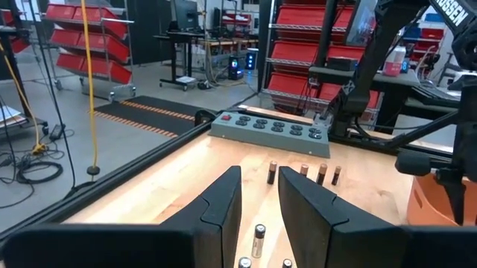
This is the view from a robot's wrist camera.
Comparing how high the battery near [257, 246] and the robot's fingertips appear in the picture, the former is lower.
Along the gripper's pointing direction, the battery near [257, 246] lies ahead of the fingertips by 6 inches.
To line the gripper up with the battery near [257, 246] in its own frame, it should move 1 inch right and 8 inches down.
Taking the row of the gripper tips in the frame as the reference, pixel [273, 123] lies above it.
